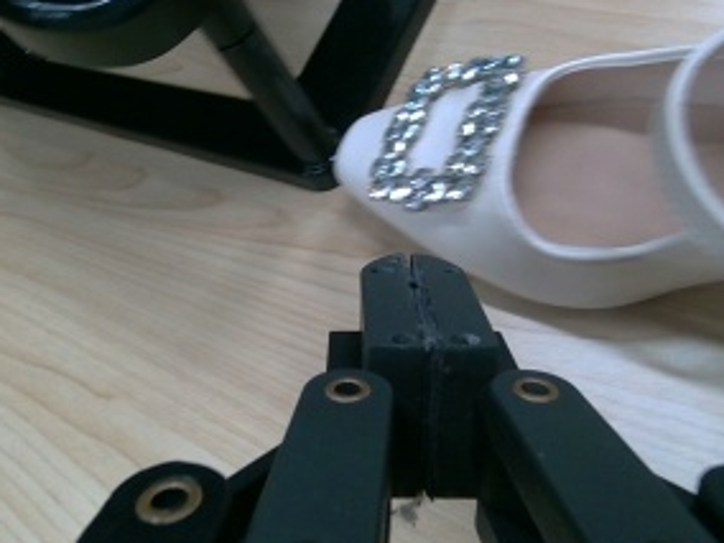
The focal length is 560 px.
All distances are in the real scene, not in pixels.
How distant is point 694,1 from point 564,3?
46 mm

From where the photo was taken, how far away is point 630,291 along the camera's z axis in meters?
0.155

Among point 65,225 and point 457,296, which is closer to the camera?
point 457,296

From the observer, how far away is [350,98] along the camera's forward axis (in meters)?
0.226

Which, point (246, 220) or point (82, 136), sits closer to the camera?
point (246, 220)

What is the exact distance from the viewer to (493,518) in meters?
0.074

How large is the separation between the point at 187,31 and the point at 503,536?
0.145 metres

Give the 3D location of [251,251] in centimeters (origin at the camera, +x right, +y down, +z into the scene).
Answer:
(-4.5, -0.8, 22.8)

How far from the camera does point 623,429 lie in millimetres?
160

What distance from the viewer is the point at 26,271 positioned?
10.62 inches

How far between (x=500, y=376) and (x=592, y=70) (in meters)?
0.126

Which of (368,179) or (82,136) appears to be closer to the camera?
(368,179)

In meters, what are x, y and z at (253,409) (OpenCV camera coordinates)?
(-0.039, 0.050, 0.202)

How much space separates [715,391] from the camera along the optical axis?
15.6cm

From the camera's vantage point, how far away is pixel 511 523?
7.1 centimetres

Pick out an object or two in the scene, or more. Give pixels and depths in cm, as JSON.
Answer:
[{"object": "white sandal", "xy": [638, 184], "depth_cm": 18.2}]

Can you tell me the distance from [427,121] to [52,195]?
211 mm

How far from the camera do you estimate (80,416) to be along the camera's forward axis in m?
0.227
